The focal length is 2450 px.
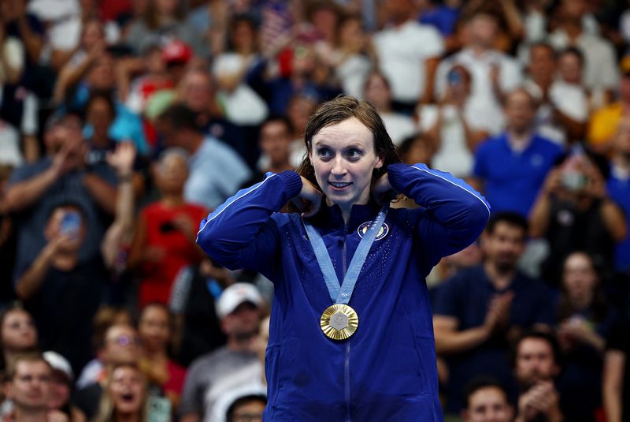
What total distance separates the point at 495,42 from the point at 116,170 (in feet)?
20.9

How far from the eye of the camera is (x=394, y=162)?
855cm

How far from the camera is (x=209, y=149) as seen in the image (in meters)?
20.8

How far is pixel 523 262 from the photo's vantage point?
1861 cm

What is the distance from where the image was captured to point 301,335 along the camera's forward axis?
8.02 m

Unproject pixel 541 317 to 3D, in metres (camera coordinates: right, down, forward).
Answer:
(1.51, 0.71, 16.31)

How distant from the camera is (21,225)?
745 inches

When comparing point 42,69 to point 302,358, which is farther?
point 42,69

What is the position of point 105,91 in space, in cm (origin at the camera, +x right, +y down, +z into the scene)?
(-186, -106, 2169)

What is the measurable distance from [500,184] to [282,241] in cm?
1188

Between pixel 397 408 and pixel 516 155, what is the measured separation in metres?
12.5

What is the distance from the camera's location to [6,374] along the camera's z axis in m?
15.8

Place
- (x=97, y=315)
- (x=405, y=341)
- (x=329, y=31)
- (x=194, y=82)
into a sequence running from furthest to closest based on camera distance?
(x=329, y=31), (x=194, y=82), (x=97, y=315), (x=405, y=341)

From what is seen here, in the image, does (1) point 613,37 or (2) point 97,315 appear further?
(1) point 613,37

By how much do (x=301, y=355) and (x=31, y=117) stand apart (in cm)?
1503

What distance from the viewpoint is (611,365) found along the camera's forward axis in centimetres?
1525

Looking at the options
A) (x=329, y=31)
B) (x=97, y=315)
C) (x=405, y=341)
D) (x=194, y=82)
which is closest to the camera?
(x=405, y=341)

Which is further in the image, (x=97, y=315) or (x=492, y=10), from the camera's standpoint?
(x=492, y=10)

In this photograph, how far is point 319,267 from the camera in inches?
321

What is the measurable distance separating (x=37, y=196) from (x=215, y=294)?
6.42 feet

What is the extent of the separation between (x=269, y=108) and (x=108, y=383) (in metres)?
9.14

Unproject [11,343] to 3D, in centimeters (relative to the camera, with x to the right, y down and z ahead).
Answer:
(-205, 89, 1652)

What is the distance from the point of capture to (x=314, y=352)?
7.95m
